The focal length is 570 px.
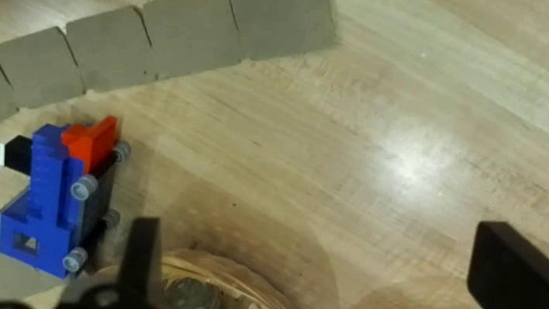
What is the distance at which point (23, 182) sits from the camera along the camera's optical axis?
0.38 m

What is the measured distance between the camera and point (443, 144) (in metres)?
0.33

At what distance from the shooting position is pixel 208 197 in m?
0.36

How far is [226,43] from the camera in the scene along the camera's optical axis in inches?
12.46

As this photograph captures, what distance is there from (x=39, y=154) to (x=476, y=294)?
24.7cm

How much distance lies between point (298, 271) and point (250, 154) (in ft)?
0.30

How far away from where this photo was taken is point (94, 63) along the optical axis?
13.00 inches

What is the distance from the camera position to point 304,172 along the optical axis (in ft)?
1.14

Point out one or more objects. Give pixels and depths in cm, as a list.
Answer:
- blue toy [49,201]: 32.0 cm
- cardboard strip [114,50]: 32.4 cm

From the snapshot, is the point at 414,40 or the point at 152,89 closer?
the point at 414,40

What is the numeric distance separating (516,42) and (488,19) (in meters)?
0.02

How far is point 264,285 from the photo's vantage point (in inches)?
15.40

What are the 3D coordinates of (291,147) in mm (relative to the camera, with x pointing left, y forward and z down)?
(-10, 342, -4)

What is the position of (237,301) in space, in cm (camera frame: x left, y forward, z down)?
(2.6, 40.0, 10.5)

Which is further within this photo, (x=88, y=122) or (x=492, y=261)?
(x=88, y=122)

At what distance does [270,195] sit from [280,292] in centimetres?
7.8

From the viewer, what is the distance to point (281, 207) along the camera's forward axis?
1.189 feet

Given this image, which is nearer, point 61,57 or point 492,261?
point 492,261
